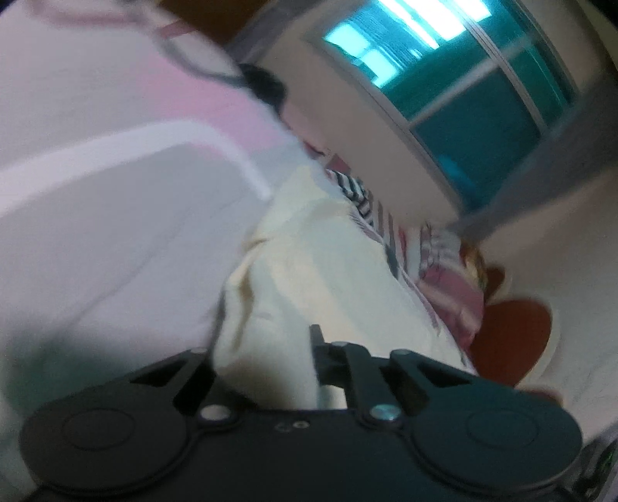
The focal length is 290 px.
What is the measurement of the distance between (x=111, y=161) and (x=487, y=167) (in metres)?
2.119

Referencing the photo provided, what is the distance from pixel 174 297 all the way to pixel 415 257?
151.7 centimetres

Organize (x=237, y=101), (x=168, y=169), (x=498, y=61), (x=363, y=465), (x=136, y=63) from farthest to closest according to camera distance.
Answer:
(x=498, y=61) → (x=237, y=101) → (x=136, y=63) → (x=168, y=169) → (x=363, y=465)

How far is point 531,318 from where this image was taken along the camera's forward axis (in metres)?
1.214

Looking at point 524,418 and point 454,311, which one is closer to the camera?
point 524,418

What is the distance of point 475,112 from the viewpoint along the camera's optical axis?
4.780 feet

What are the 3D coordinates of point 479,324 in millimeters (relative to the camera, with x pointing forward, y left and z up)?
(1286, -933, -333)

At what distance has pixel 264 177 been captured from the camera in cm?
23.8

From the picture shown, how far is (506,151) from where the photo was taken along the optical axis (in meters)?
1.515

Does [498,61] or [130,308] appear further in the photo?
[498,61]

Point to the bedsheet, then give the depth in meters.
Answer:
[116, 193], 0.121 meters

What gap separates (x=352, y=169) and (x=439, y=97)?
2.563 feet

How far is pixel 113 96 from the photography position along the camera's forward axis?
5.65 inches

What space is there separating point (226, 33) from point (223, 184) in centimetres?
190.0

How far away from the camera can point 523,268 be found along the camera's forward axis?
155.7 cm

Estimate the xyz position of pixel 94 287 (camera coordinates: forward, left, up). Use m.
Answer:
(0.092, 0.083, -0.011)

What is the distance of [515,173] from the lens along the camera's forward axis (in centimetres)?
148.1

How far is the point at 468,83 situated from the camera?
4.487 feet

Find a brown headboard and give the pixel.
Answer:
[510,336]
